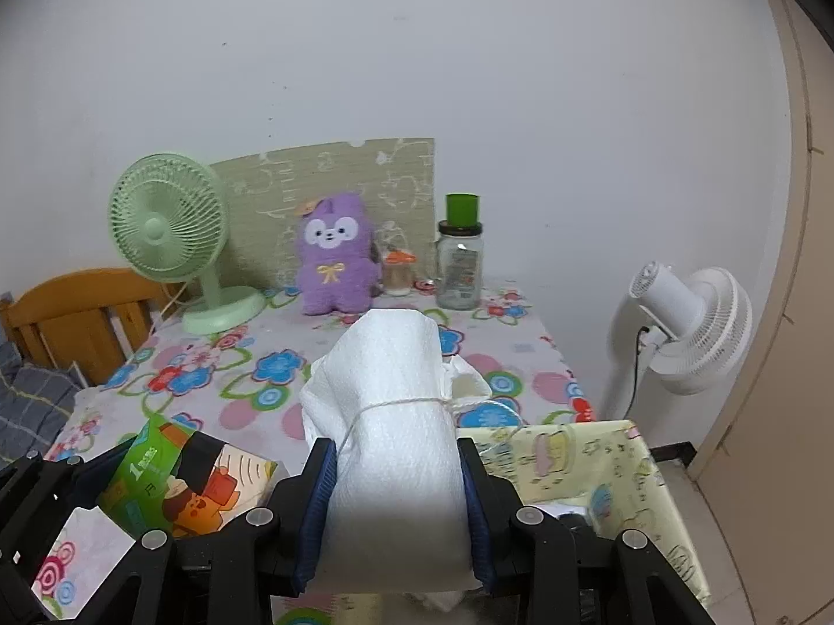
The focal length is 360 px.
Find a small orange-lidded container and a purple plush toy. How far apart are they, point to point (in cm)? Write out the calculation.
Small orange-lidded container: at (398, 271), depth ≈ 62.0 cm
Purple plush toy: at (335, 257), depth ≈ 56.8 cm
Offset in the image plane ≈ 10.5 cm
Depth offset = 62.0 - 56.8 = 5.2 cm
Distance = sqrt(offset in the image plane^2 + depth offset^2) = sqrt(10.5^2 + 5.2^2) = 11.7 cm
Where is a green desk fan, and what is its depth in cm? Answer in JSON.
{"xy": [176, 239], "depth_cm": 44.0}
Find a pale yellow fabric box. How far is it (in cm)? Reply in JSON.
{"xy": [599, 472], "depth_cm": 23.6}
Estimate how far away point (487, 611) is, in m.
0.20
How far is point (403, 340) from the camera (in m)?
0.11
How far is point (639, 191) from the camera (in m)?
0.57
